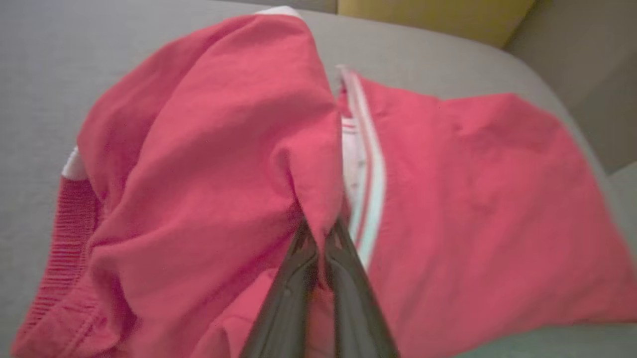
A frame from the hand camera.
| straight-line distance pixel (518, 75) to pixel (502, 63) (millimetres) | 28 |
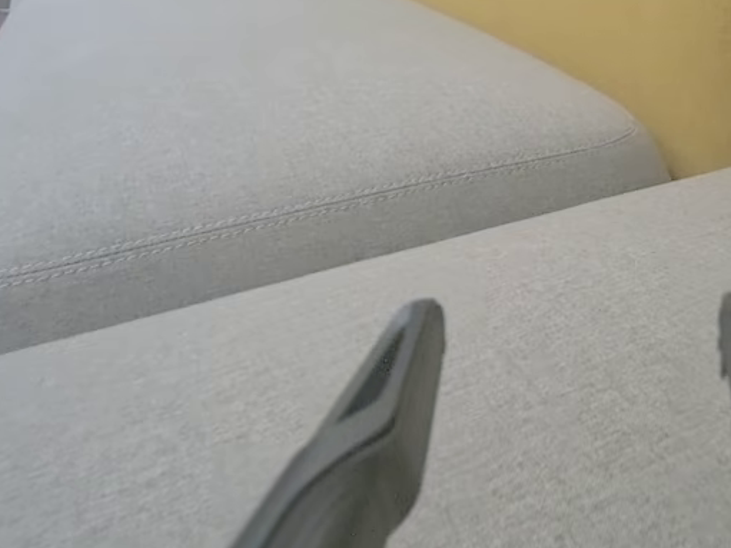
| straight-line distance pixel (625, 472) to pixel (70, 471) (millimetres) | 159 |
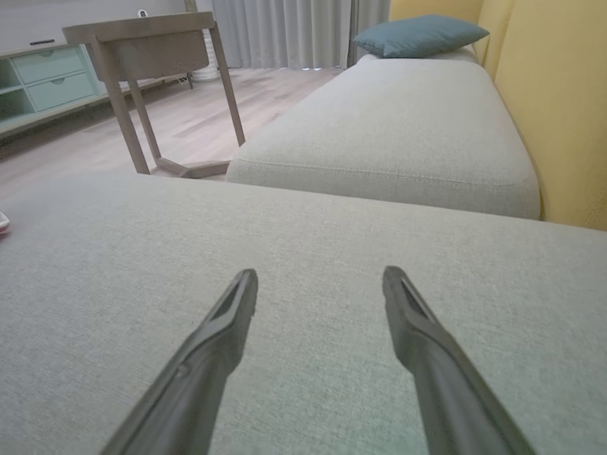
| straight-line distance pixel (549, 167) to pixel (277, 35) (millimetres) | 3746 |
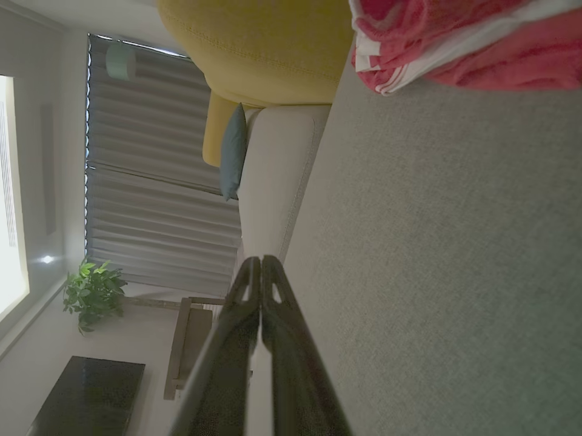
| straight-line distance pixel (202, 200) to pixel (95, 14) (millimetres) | 2231 |
